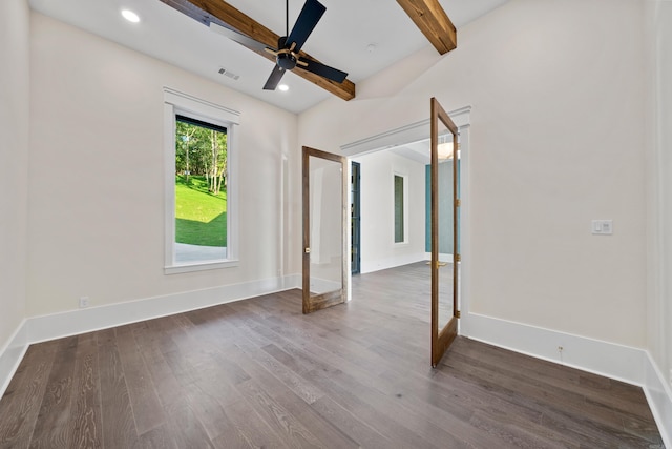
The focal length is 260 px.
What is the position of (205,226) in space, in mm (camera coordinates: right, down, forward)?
(-2059, 33, 4148)

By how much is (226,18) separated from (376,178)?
15.7 ft

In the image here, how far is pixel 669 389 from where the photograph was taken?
1452 millimetres

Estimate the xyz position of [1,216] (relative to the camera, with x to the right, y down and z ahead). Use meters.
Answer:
(-2.43, -0.06, 1.91)

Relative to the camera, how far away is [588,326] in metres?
2.14

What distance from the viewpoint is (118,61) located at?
10.2 ft

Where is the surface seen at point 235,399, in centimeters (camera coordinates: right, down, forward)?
(-69, 120, 181)

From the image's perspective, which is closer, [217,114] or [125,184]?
[125,184]

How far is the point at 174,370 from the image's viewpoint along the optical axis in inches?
85.0

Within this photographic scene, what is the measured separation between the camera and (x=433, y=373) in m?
2.11

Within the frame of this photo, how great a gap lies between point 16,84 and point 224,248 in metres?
2.73

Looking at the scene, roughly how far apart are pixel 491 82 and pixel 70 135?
4436 mm

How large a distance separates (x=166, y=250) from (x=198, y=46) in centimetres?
256

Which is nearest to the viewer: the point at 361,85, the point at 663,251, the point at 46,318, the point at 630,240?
the point at 663,251

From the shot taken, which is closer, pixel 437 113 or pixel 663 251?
pixel 663 251

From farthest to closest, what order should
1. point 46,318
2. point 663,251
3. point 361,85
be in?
point 361,85 > point 46,318 > point 663,251

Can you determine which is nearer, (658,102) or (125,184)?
(658,102)

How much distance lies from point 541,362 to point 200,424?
8.74 feet

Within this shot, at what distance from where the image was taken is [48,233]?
2.71 metres

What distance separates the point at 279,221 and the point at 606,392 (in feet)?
14.1

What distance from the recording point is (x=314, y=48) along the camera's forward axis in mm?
3191

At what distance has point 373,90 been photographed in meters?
3.76

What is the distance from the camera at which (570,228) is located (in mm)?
2225
